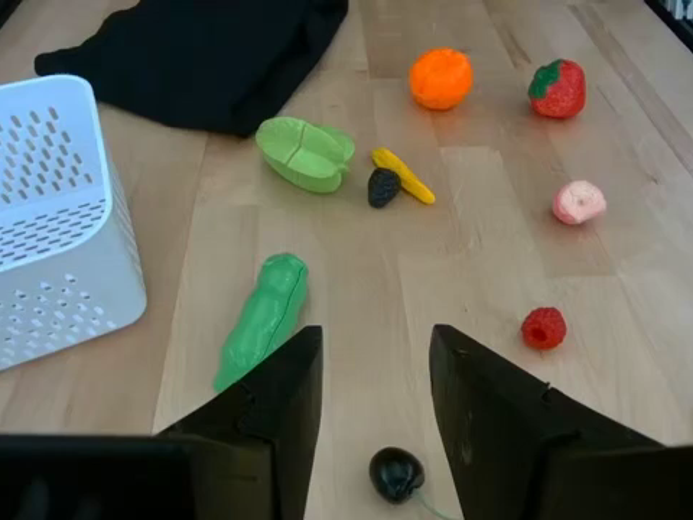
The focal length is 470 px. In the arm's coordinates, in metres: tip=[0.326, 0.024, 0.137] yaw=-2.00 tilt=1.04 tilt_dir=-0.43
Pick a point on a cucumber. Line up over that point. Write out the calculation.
Cucumber: pixel (266, 324)
Spot straight below the gripper: (361, 497)
Offset right in the picture ≈ -0.049 m
Offset up in the picture ≈ 0.078 m
Picture right, in the arm's axes = (cos(yaw), sin(yaw)) = (cos(-2.00), sin(-2.00)) = (-0.416, -0.909)
Picture up, in the arm's axes = (-sin(yaw), cos(yaw)) = (0.909, -0.416)
Move = offset right × picture right + offset up × picture up = -0.049 × (-0.416, -0.909) + 0.078 × (0.909, -0.416) = (0.091, 0.012) m
New position = tip + move = (0.326, 0.024) + (0.091, 0.012) = (0.417, 0.036) m
Length of the move = √(0.091² + 0.012²) = 0.092 m
Lined up before moving (within 0.02 m)? 0.092 ≥ 0.02, so no
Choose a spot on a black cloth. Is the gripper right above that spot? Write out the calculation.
Black cloth: pixel (198, 64)
Spot straight below the gripper: (361, 497)
Offset right in the picture ≈ -0.133 m
Offset up in the picture ≈ 0.346 m
Picture right, in the arm's axes = (cos(yaw), sin(yaw)) = (cos(-2.00), sin(-2.00)) = (-0.416, -0.909)
Picture up, in the arm's axes = (-sin(yaw), cos(yaw)) = (0.909, -0.416)
Move = offset right × picture right + offset up × picture up = -0.133 × (-0.416, -0.909) + 0.346 × (0.909, -0.416) = (0.370, -0.023) m
New position = tip + move = (0.326, 0.024) + (0.370, -0.023) = (0.696, 0.001) m
Length of the move = √(0.370² + (-0.023)²) = 0.371 m
Lined up (within 0.02 m)? 0.371 ≥ 0.02, so no
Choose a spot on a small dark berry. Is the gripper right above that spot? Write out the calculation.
Small dark berry: pixel (384, 185)
Spot straight below the gripper: (361, 497)
Offset right in the picture ≈ 0.023 m
Offset up in the picture ≈ 0.195 m
Picture right, in the arm's axes = (cos(yaw), sin(yaw)) = (cos(-2.00), sin(-2.00)) = (-0.416, -0.909)
Picture up, in the arm's axes = (-sin(yaw), cos(yaw)) = (0.909, -0.416)
Move = offset right × picture right + offset up × picture up = 0.023 × (-0.416, -0.909) + 0.195 × (0.909, -0.416) = (0.168, -0.102) m
New position = tip + move = (0.326, 0.024) + (0.168, -0.102) = (0.494, -0.078) m
Length of the move = √(0.168² + (-0.102)²) = 0.197 m
Lined up (within 0.02 m)? 0.197 ≥ 0.02, so no
